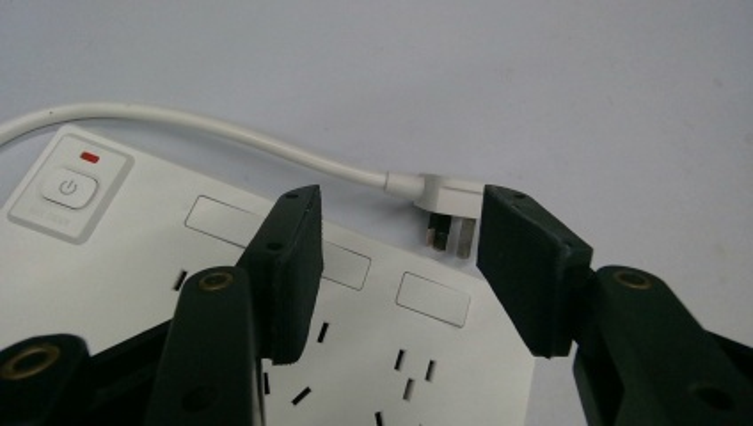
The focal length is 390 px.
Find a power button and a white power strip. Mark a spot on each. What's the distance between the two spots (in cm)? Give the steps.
Power button: pixel (70, 189), depth ≈ 14.3 cm
White power strip: pixel (121, 220), depth ≈ 14.5 cm
Offset in the image plane ≈ 2.2 cm
Depth offset = 14.5 - 14.3 = 0.2 cm
Straight-line distance = sqrt(offset in the image plane^2 + depth offset^2) = sqrt(2.2^2 + 0.2^2) = 2.2 cm
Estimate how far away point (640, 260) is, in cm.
20.6
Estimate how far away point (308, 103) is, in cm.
19.9
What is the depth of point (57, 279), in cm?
13.6
